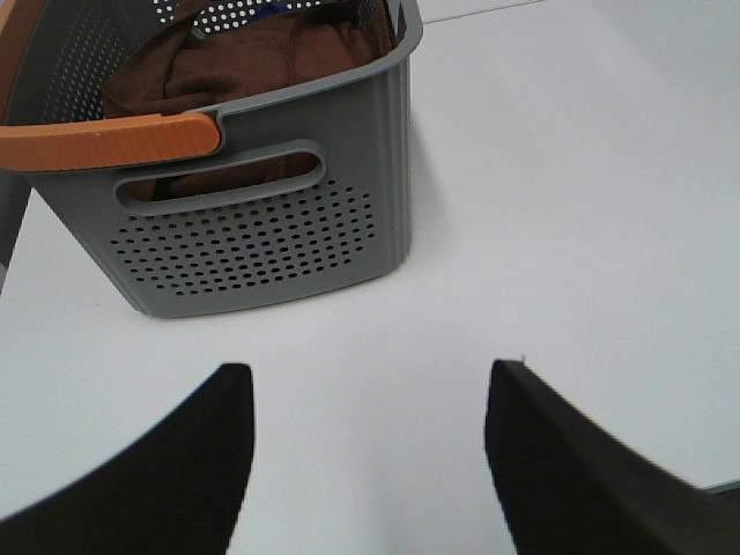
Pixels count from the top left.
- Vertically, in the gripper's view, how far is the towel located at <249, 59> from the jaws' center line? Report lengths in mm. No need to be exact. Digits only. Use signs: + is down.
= -54
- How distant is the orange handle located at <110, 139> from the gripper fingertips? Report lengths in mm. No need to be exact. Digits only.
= 230
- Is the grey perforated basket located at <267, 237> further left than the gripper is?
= yes
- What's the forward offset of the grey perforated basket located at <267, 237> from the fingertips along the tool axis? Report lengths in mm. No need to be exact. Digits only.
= 254
